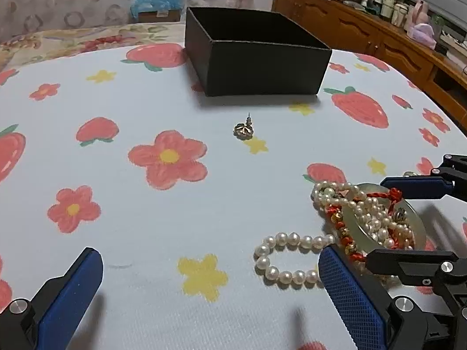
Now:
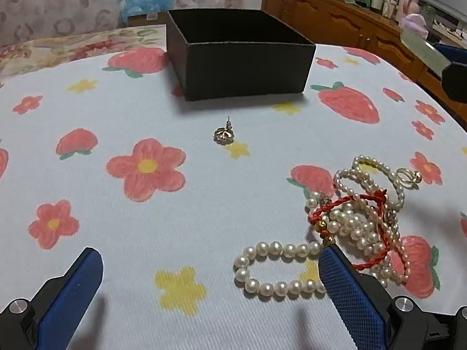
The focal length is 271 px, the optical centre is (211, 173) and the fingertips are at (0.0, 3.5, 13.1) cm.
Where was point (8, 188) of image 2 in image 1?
[25, 172]
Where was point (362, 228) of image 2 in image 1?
[373, 224]
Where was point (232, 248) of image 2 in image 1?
[252, 238]
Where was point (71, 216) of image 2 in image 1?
[92, 201]
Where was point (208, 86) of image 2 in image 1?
[228, 83]
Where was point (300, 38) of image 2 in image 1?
[317, 42]
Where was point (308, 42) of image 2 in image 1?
[325, 46]
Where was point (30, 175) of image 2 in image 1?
[48, 160]
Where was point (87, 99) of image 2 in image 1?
[106, 89]
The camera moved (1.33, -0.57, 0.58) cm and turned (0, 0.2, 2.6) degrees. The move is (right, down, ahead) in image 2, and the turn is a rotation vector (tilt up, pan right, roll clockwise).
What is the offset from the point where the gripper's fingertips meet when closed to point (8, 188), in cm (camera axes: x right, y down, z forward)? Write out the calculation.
In image 1: (25, 172)
Lens distortion: too large to triangulate
Depth by eye ≈ 16.1 cm
Right of the camera ≈ -15.2 cm
Down from the camera ≈ 1.2 cm
From the fingertips = (right, down, depth) − fingertips = (-15.2, 1.2, 16.1) − (0.0, 3.5, 13.1) = (-15.2, -2.3, 3.0) cm
Would closing now pinch that exact spot? no
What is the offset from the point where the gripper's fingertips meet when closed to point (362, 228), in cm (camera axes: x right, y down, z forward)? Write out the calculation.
In image 1: (373, 224)
Lens distortion: too large to triangulate
Depth by eye ≈ 14.5 cm
Right of the camera ≈ 9.2 cm
Down from the camera ≈ 3.4 cm
From the fingertips = (right, down, depth) − fingertips = (9.2, 3.4, 14.5) − (0.0, 3.5, 13.1) = (9.2, -0.1, 1.4) cm
Would closing now pinch that exact spot? no
